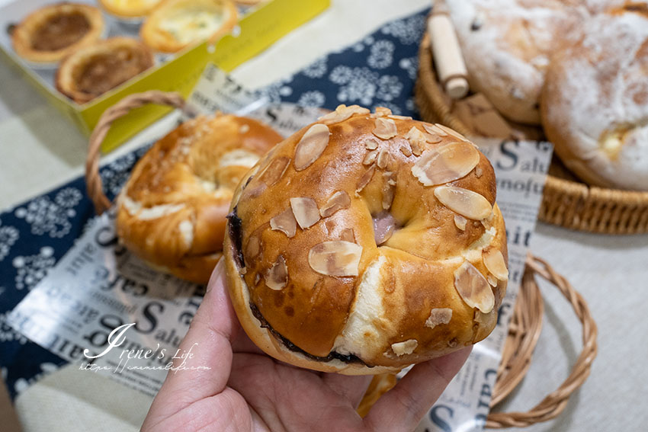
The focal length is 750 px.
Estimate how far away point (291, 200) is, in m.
0.283
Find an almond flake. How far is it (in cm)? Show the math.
Location: (446, 164)
Opposite edges: (413, 174), (479, 152)
Span in the image = sqrt((479 - 413)^2 + (174 - 152)^2) = 70 px
True span ≈ 2.7 cm
Distance from the camera = focal length * true span / span in the image = 750 * 2.7 / 70 = 28.9 cm
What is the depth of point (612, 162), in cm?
40.4
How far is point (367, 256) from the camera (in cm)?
27.6
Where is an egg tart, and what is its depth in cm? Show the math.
Location: (101, 68)
Opposite edges: (56, 87), (148, 49)
Span in the image = sqrt((148 - 56)^2 + (87 - 49)^2) = 100 px
True span ≈ 6.8 cm
Distance from the camera = focal length * true span / span in the image = 750 * 6.8 / 100 = 51.0 cm
